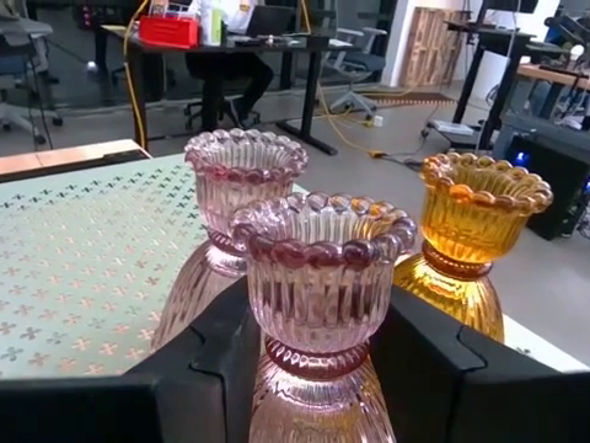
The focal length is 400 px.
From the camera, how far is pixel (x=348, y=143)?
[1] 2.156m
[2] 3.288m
2
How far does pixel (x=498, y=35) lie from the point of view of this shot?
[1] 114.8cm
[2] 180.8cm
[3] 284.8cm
3
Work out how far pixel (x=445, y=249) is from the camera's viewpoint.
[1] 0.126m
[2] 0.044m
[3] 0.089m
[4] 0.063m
1
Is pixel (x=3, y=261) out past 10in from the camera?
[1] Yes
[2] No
2
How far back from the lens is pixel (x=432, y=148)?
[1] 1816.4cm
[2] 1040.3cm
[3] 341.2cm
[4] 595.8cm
3
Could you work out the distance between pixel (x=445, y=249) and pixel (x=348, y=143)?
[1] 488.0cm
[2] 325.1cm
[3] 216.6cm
2
